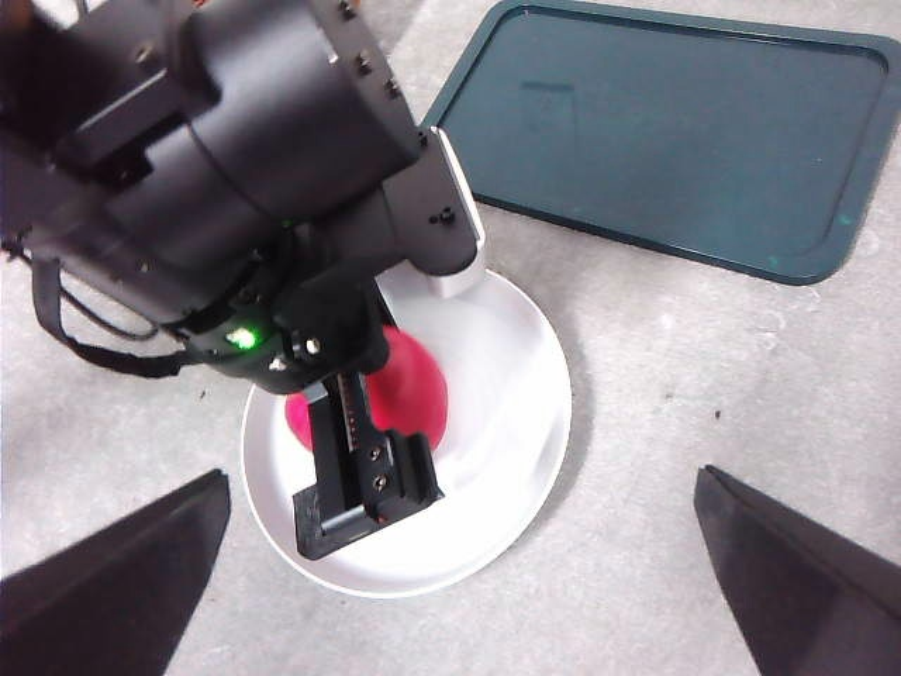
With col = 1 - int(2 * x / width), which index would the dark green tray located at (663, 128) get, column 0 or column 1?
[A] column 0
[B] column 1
[A]
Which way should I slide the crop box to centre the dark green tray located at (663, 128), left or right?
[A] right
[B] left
[A]
